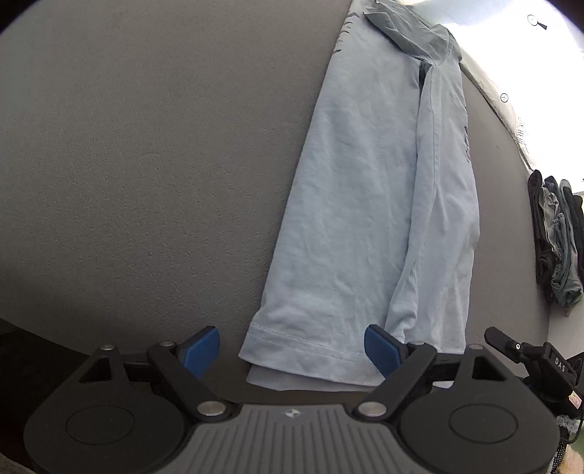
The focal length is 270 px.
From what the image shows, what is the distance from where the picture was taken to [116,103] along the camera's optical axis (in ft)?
0.42

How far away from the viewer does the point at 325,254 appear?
0.18 meters

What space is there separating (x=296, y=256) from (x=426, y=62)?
34.5 centimetres

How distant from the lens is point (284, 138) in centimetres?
18.5

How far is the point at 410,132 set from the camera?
0.25 m

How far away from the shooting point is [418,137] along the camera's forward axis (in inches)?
10.03

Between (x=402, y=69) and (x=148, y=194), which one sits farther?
(x=402, y=69)

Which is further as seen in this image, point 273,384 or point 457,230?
point 457,230

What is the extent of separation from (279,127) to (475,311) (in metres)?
0.32

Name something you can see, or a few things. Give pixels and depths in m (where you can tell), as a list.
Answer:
- sleeve [408, 32]
- T-shirt [369, 218]: 0.206 m
- grey tabletop [145, 164]: 0.139 m

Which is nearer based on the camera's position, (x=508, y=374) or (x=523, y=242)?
(x=508, y=374)

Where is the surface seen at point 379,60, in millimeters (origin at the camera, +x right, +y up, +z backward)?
(107, 249, -246)

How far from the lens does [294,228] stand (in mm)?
175

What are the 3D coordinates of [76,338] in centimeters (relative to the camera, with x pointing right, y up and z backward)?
(-12.0, -4.0, -11.4)

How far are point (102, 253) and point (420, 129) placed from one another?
32.0 cm

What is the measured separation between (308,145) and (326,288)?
0.348 ft

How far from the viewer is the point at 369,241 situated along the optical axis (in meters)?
0.20

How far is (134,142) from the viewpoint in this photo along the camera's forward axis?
0.14m
